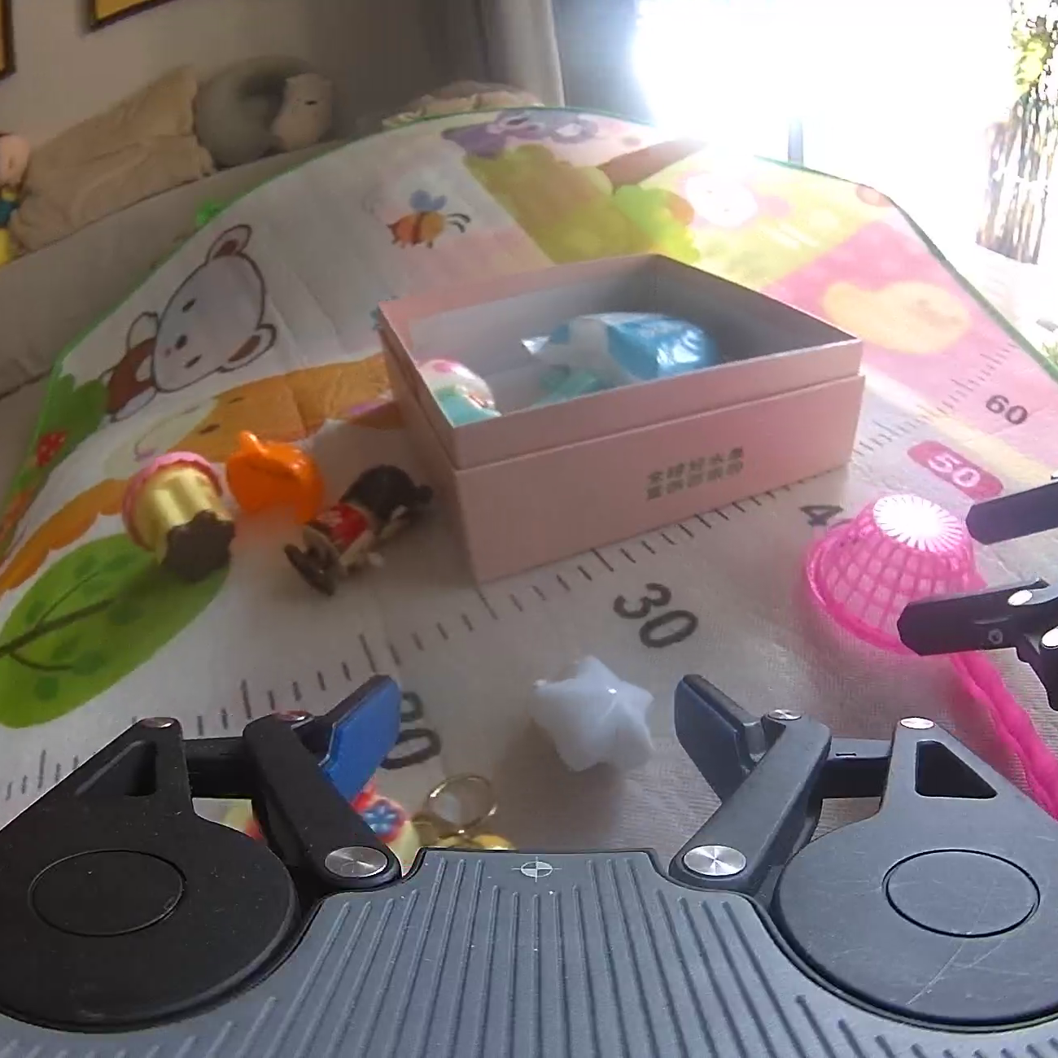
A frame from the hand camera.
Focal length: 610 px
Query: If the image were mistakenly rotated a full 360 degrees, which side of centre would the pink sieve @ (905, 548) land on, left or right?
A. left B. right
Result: B
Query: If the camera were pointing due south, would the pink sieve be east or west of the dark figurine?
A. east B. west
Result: B
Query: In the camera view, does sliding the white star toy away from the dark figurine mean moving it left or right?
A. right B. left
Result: A
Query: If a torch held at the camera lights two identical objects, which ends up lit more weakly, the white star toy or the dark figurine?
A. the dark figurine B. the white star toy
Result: A
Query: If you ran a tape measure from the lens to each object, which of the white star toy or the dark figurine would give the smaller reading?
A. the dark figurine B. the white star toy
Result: B
